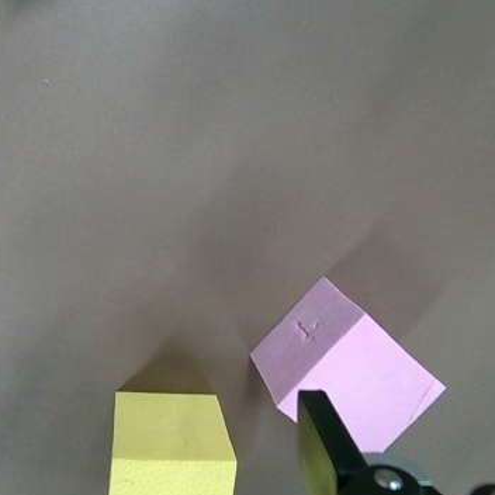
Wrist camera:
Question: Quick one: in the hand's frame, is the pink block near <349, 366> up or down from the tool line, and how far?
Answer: Down by 3.0 centimetres.

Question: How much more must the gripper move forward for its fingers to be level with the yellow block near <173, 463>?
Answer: Approx. 8.8 centimetres.

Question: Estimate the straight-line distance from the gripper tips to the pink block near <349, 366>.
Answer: Approx. 13.8 centimetres.

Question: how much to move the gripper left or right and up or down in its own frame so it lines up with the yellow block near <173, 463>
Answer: Right by 1.2 centimetres, down by 7.6 centimetres.

